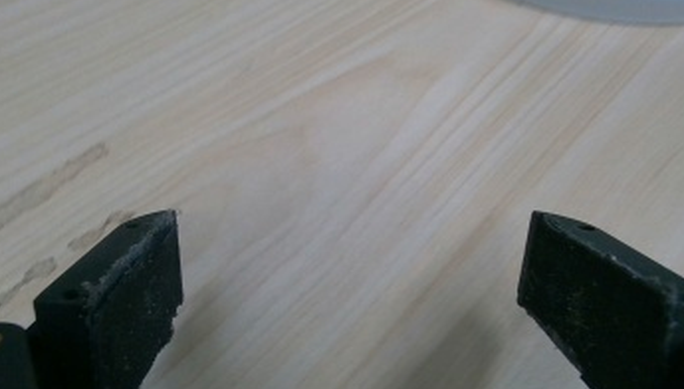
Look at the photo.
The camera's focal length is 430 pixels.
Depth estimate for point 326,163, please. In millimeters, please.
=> It's about 134 mm away.
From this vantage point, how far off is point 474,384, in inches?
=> The depth is 4.1 in.
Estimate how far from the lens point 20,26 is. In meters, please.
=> I'd estimate 0.157 m.
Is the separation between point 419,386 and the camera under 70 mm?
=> No.
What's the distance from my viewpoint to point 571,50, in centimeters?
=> Roughly 16.9 cm.
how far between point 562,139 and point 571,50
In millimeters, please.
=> I get 46 mm.
